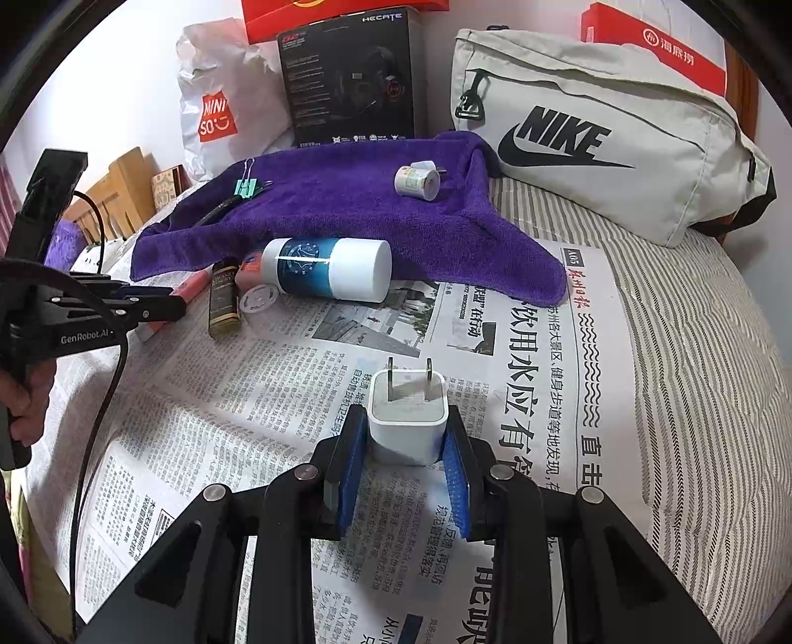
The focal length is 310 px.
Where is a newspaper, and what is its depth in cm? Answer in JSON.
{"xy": [277, 397], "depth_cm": 13.7}
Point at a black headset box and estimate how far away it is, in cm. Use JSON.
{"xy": [347, 80], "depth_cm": 31.9}
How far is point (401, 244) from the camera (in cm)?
17.3
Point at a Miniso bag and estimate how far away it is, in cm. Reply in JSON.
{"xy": [218, 109], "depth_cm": 30.3}
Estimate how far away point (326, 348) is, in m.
0.15
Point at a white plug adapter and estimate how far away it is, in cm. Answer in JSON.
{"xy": [407, 419], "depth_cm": 9.9}
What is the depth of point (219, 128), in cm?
33.0
